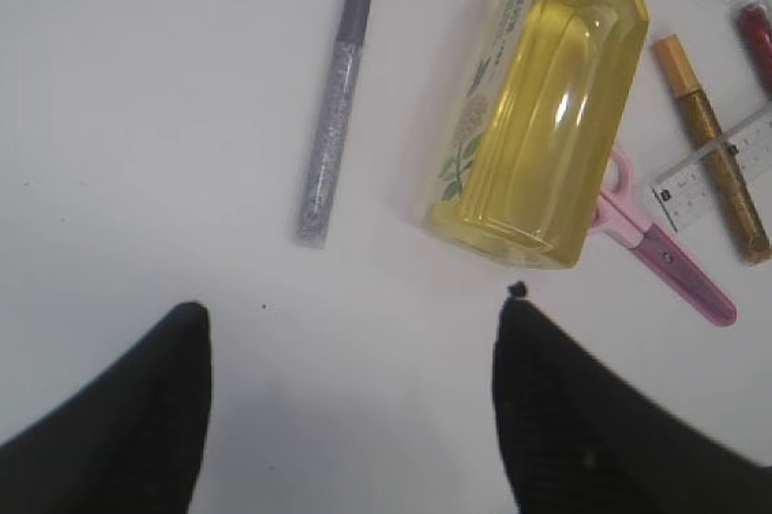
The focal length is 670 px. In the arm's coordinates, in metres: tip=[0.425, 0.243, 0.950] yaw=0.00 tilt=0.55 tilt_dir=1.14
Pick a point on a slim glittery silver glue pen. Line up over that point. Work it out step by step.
Slim glittery silver glue pen: at (334, 113)
Going straight down, the gripper lands at: (246, 302)
Offset right in the picture ≈ 0.037 m
Offset up in the picture ≈ 0.085 m
Picture right, in the arm's axes = (cos(yaw), sin(yaw)) = (cos(0.00), sin(0.00)) = (1.000, 0.000)
Picture up, in the arm's axes = (-sin(yaw), cos(yaw)) = (0.000, 1.000)
Move = offset right × picture right + offset up × picture up = 0.037 × (1.000, 0.000) + 0.085 × (0.000, 1.000) = (0.037, 0.085) m
Goal = tip + move = (0.425, 0.243) + (0.037, 0.085) = (0.462, 0.328) m
Length of the move = √(0.037² + 0.085²) = 0.093 m
Lined up already (within 0.02 m)? 0.093 ≥ 0.02, so no
